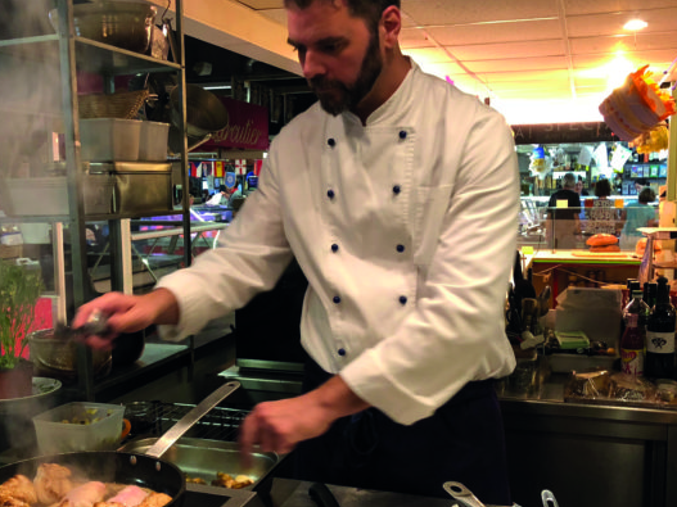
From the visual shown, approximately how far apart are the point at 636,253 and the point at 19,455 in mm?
7070

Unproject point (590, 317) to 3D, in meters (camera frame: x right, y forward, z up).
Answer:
(0.97, 3.05, -0.25)

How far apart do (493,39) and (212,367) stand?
4.17 m

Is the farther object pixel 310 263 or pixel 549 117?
pixel 549 117

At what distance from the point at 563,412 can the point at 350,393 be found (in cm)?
156

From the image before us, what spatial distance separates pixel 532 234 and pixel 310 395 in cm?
754

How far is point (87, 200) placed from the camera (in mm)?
2709

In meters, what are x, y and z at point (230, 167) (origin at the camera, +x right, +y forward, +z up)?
(-1.67, 11.74, 1.32)

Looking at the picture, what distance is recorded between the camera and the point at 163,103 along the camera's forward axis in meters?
3.52

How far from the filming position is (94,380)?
2.52m

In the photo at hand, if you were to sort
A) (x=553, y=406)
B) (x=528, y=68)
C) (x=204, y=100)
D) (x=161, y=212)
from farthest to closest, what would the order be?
(x=528, y=68) > (x=204, y=100) > (x=161, y=212) > (x=553, y=406)

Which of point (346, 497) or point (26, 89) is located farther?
point (26, 89)

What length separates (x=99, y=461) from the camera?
1273 millimetres

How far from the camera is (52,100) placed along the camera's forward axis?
9.85ft

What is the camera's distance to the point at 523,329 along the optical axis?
294 cm

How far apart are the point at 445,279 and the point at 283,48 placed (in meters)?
5.37

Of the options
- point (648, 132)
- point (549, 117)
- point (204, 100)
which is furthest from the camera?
point (549, 117)

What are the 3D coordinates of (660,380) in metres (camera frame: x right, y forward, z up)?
(1.14, 2.80, -0.45)

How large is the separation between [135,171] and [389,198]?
5.13ft

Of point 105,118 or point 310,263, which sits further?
point 105,118

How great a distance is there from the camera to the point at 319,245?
5.65 feet

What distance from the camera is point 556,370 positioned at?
116 inches

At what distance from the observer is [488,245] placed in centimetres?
144
